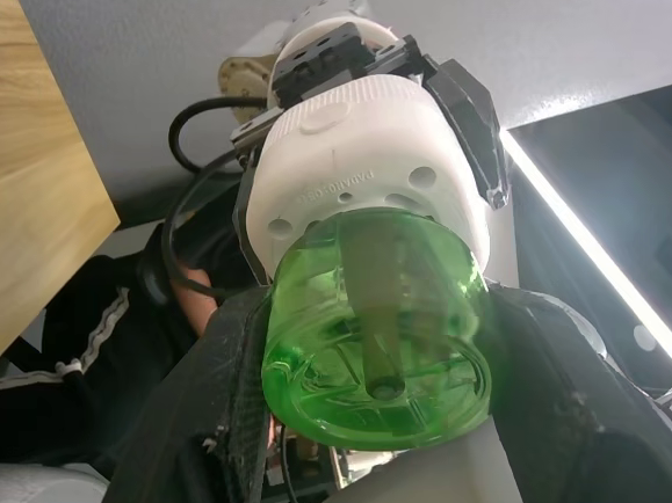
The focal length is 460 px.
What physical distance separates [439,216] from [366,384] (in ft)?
0.139

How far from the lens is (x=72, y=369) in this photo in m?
0.808

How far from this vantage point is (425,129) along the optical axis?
3.69 inches

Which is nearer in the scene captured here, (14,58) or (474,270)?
(474,270)

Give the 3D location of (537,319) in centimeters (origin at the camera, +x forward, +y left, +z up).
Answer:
(7.3, -3.2, -1.1)

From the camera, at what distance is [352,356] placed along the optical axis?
0.245ft

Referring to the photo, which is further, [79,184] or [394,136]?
[79,184]

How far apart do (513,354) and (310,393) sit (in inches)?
1.37

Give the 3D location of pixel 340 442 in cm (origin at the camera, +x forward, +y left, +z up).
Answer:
(8.6, -0.1, -3.6)

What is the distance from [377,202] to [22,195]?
38.5cm

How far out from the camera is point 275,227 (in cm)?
10.5

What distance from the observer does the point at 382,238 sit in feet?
0.269

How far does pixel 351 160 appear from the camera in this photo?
9.3 centimetres

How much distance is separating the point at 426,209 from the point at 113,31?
75.5cm

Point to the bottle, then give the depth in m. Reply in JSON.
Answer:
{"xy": [371, 329], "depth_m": 0.071}

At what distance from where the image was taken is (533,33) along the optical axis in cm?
82.8

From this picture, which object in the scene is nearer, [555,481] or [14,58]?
[555,481]

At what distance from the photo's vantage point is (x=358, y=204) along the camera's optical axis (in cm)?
9.7
